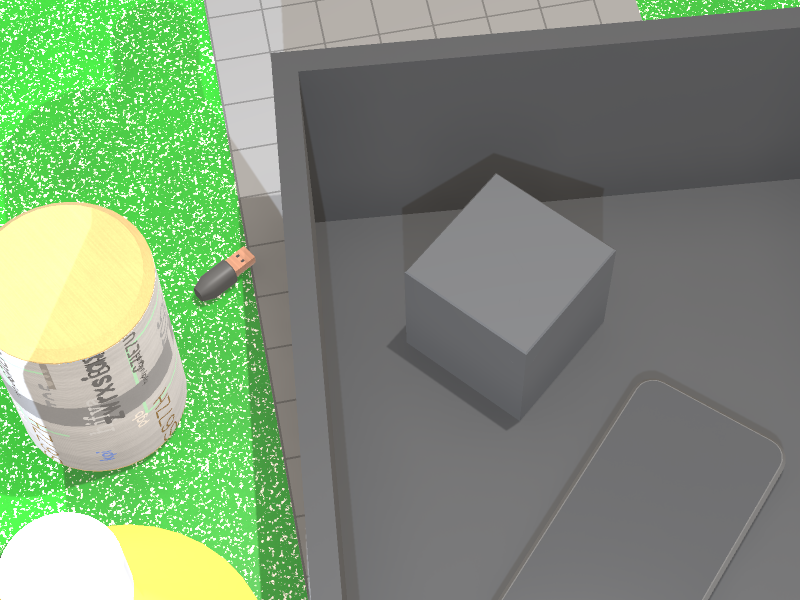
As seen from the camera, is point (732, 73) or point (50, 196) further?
point (50, 196)

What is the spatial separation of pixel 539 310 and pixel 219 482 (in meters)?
0.16

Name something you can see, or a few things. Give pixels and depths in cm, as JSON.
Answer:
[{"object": "can", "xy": [87, 337], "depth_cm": 67.0}]

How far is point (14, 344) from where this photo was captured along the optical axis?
2.197 ft

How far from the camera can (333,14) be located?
88.4 centimetres

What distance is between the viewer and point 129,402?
71.5 cm

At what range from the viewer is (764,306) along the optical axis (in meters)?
0.79

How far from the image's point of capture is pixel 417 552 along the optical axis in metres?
0.74

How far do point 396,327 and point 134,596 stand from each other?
14.84 inches

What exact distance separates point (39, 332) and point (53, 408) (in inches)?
1.82

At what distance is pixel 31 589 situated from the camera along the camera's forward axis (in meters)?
0.41

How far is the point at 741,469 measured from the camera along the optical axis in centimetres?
74.3

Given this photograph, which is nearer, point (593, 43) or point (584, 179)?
point (593, 43)

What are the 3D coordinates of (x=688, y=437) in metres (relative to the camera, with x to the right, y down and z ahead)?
(0.125, 0.059, 0.751)

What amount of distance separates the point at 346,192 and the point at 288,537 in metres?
0.16

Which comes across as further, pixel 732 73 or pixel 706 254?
pixel 706 254

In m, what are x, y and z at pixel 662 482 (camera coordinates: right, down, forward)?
(0.112, 0.078, 0.741)

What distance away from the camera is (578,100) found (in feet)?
2.47
